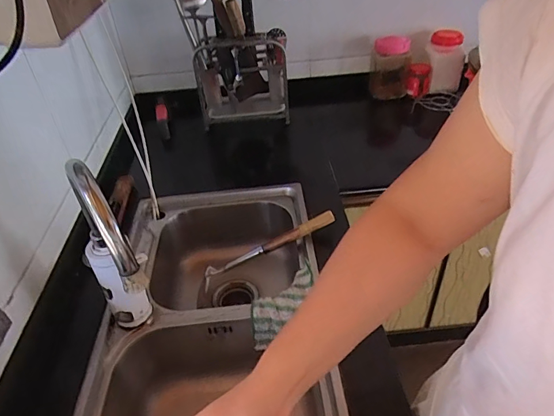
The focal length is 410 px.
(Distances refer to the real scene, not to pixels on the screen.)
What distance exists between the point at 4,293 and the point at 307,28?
3.555ft

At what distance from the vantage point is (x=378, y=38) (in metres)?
1.254

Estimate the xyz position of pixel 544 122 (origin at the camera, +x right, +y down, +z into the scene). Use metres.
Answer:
(0.160, -0.051, 0.244)

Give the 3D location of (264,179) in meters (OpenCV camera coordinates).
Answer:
(-0.042, -0.096, 1.372)

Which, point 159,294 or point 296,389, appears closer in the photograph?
point 296,389

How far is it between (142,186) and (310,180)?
21.66 inches

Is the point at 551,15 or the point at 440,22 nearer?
the point at 551,15

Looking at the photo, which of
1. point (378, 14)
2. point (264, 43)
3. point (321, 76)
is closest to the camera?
point (264, 43)

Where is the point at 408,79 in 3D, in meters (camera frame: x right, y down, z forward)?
(0.401, -0.392, 1.251)

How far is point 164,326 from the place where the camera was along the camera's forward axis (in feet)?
2.380

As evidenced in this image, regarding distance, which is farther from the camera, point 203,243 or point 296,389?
point 203,243

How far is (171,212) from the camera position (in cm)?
98.8

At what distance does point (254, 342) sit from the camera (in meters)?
0.759

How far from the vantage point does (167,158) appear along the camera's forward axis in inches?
48.20

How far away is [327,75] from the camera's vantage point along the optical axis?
1.385 metres

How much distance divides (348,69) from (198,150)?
55.7 centimetres

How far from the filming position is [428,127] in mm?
1397

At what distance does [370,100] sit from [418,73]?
0.191 metres

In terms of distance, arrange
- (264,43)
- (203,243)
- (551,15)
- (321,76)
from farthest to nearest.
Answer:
(321,76) → (264,43) → (203,243) → (551,15)

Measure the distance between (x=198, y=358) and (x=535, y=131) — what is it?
683 millimetres

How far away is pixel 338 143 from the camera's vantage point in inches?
54.40

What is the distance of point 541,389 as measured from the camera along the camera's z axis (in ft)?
0.851

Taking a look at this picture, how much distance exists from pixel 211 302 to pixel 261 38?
0.707m
